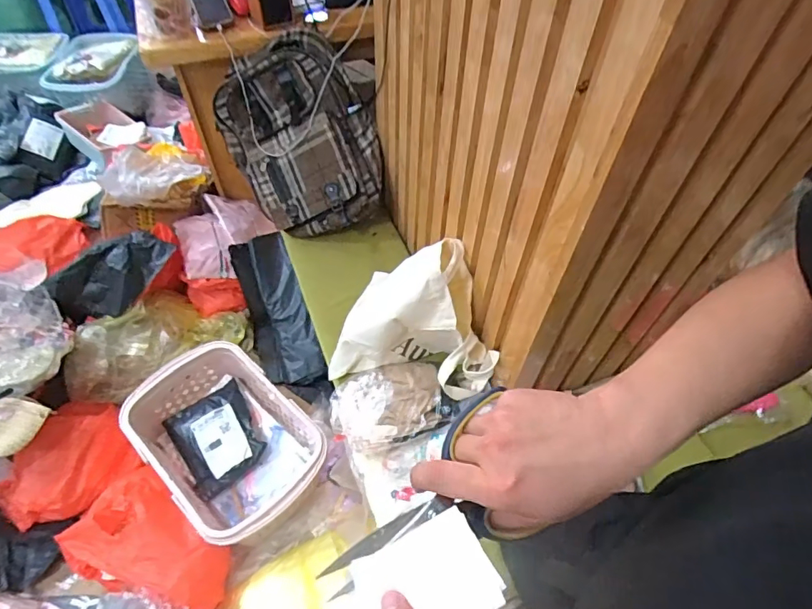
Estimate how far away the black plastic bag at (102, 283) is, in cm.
127.0
